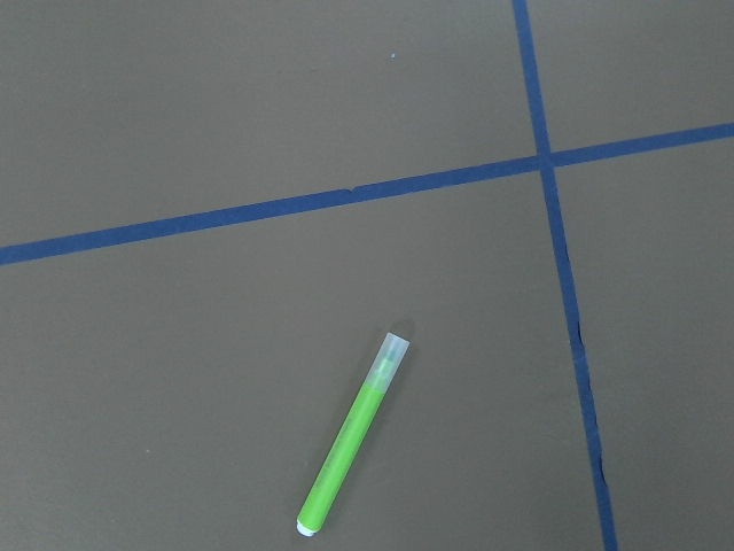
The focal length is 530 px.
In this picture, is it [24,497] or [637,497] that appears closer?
[24,497]

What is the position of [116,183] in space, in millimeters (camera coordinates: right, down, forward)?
(-150, -57, 318)

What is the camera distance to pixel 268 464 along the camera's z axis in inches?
13.23

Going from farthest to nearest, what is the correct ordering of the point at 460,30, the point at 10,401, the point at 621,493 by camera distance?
the point at 621,493, the point at 460,30, the point at 10,401

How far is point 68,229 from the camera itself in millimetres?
314

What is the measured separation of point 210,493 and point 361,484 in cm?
9.5

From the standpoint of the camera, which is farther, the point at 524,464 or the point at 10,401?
the point at 524,464

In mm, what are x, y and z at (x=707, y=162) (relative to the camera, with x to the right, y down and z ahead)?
(245, -83, 382)

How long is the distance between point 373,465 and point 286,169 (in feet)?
0.651

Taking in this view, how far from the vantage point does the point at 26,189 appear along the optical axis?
310mm

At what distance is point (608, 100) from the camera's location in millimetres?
369

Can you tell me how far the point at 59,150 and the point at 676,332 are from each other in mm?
423

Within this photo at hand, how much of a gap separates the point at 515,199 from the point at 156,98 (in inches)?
9.32

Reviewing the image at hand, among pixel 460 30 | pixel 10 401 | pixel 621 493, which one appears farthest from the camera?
pixel 621 493

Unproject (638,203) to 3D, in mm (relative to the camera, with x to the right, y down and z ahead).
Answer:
(191, -52, 374)

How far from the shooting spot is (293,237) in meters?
0.335

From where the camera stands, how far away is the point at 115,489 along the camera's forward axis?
0.321 m

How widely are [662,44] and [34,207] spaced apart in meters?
0.427

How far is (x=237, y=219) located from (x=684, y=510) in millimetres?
375

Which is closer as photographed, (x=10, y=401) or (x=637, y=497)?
(x=10, y=401)

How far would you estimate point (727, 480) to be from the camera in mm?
390

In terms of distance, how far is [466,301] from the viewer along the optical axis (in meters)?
0.355

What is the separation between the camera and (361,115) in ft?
1.119
